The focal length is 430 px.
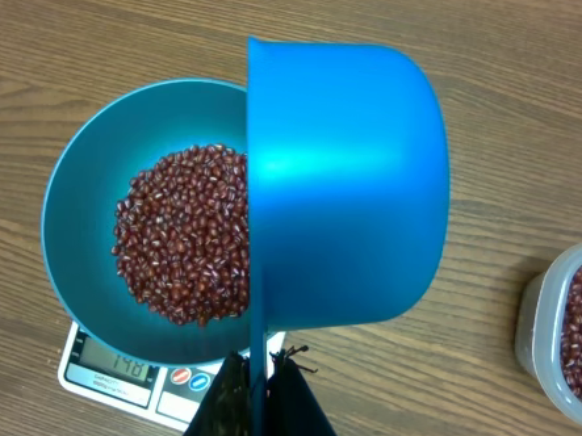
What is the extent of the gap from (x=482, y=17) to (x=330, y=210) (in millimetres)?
374

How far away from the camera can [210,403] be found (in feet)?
0.224

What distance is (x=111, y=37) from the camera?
14.54 inches

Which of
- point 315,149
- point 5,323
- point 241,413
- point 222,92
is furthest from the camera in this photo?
point 5,323

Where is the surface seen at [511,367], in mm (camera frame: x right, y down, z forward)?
(165, 112, 324)

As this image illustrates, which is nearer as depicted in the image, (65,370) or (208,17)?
(65,370)

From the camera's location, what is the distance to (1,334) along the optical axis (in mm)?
321

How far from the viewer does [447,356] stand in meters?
0.325

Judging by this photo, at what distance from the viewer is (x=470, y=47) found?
37.2cm

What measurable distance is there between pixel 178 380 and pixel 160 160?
0.158 m

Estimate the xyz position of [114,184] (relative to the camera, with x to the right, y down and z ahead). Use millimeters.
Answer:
(-121, -23, 288)

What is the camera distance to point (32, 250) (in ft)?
1.094

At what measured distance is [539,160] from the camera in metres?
0.354

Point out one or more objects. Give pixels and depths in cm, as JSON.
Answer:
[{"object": "blue bowl", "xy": [70, 213], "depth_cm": 25.4}, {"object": "beans", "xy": [183, 231], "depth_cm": 27.8}]

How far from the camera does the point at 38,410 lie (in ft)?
1.022

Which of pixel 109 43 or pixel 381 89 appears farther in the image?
pixel 109 43

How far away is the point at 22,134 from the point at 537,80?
439mm

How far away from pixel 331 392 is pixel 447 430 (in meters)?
0.089
